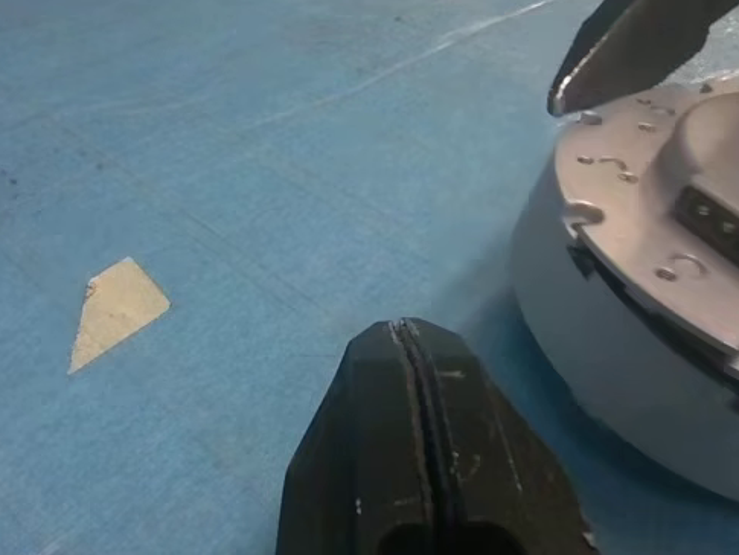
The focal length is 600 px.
whether the spot at (246, 398) is farther from the viewer than the spot at (179, 23)
A: Yes
B: No
B: No

Between the spot at (124, 69) and the spot at (601, 442), which is further from where the shot was taken?
A: the spot at (601, 442)
B: the spot at (124, 69)
B: the spot at (124, 69)

Distance of the spot at (96, 505) from the lens?
A: 11.5 centimeters
B: 6.9 centimeters
C: 2.5 centimeters
D: 4.2 centimeters
A: 11.5 centimeters

